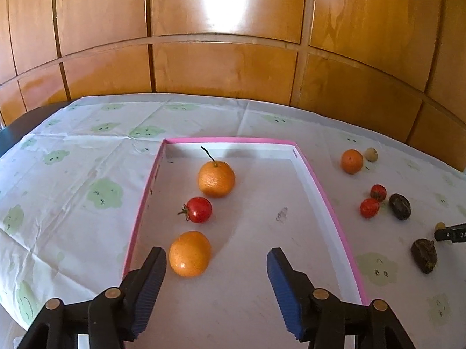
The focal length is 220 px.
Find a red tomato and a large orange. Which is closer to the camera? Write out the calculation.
Red tomato: at (196, 210), depth: about 19.9 cm
Large orange: at (191, 249), depth: about 15.8 cm
Compare the depths: 15.8 < 19.9
Closer: large orange
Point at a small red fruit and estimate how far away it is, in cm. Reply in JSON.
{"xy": [377, 191], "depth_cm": 24.3}
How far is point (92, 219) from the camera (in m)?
0.215
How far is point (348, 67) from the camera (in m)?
0.367
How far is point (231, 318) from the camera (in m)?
0.147
